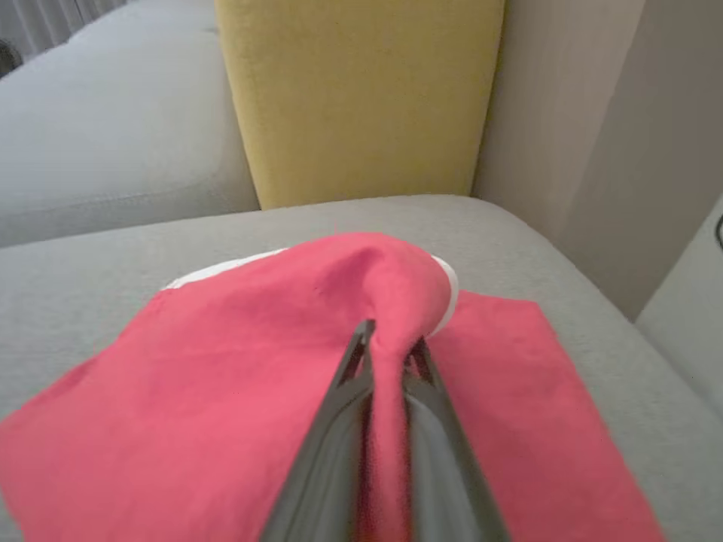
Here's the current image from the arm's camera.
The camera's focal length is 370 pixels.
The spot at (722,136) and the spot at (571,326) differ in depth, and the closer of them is the spot at (571,326).
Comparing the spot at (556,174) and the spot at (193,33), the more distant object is the spot at (193,33).
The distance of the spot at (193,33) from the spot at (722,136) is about 1422 millimetres.
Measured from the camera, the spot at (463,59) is 444 millimetres away.
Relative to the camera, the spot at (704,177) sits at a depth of 430 millimetres.
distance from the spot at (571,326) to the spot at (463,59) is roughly 345 millimetres
